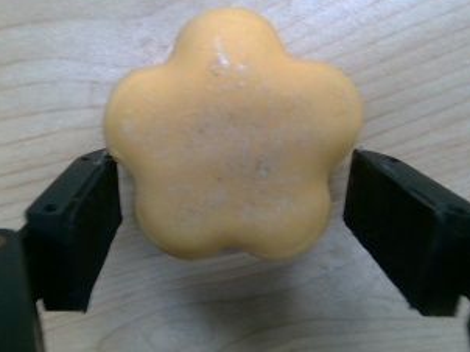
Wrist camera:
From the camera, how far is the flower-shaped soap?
Seen from the camera, the flower-shaped soap lies at a depth of 3 inches.
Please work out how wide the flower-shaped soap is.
The width across the flower-shaped soap works out to 2 inches.
